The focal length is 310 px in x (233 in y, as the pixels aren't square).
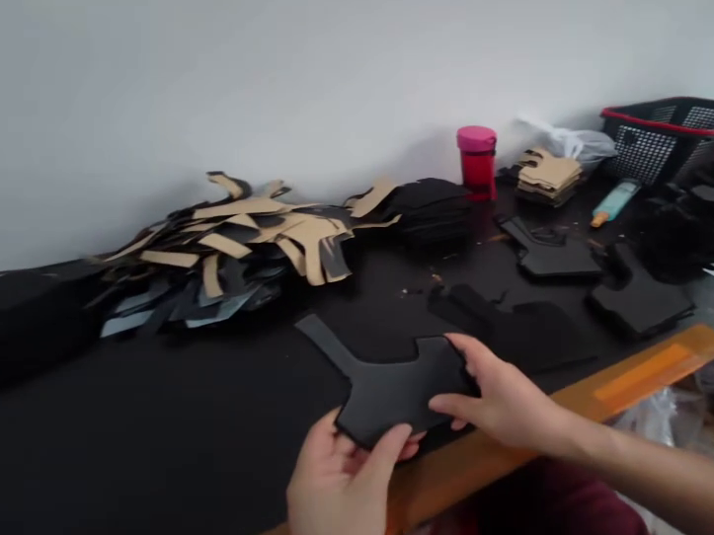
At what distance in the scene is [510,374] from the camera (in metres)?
0.243

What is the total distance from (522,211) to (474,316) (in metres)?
0.371

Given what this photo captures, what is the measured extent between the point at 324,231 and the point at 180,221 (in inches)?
7.12

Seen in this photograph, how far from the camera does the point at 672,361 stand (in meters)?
0.273

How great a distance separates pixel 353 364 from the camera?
11.91 inches

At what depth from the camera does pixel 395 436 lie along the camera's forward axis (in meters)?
0.267

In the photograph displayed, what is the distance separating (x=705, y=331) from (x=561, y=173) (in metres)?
0.416

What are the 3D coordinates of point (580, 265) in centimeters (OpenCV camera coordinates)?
(31.8, 0.3, 38.1)

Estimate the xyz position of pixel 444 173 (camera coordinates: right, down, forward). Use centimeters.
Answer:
(18.0, -27.4, 64.1)

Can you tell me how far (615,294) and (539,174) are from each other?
34.9 cm

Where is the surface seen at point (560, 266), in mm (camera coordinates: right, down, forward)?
(290, 5, 393)

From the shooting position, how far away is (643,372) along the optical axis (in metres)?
0.276

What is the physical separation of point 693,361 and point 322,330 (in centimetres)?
40.6

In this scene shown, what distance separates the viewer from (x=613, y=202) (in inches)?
18.10

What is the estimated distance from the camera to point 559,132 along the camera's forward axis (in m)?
0.529

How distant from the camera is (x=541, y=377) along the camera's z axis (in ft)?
0.972

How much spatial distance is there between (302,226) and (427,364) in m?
0.330

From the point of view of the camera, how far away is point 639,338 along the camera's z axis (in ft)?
0.973
